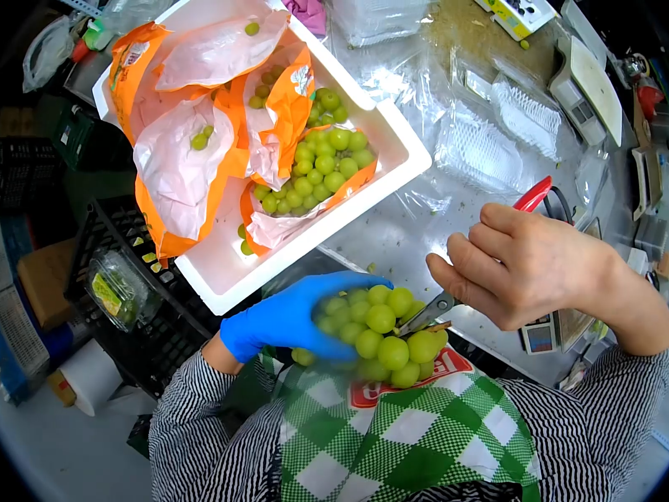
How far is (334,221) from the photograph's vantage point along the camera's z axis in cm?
30.2

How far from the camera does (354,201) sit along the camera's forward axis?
298 millimetres

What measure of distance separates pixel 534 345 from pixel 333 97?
814 mm

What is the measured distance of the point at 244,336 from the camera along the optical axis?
24.0cm

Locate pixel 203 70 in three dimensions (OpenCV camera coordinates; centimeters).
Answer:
(-26.2, -35.6, 36.3)

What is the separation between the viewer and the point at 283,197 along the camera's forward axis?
36.2 cm

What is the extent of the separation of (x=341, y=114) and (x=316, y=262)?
0.383 meters

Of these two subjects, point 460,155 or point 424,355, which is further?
point 460,155

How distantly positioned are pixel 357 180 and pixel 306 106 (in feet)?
0.471

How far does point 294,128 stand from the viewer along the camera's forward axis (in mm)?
338

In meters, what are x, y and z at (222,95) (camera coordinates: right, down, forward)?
(-0.196, -0.270, 0.353)

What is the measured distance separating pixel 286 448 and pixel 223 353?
131 millimetres

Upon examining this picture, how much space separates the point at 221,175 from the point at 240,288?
0.151m

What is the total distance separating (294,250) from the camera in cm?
31.0

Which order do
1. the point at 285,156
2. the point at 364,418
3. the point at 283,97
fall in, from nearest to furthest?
the point at 364,418 < the point at 283,97 < the point at 285,156

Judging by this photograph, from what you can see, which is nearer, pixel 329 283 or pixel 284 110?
pixel 329 283

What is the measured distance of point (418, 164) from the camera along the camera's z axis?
28.5cm

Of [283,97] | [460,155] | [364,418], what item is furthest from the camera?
[460,155]

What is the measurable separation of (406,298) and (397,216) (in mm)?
286

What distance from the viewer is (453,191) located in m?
0.466

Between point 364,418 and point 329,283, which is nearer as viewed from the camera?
point 364,418

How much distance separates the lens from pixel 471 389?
16.1cm

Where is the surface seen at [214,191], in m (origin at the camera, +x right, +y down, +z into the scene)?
(-0.157, -0.077, 0.302)
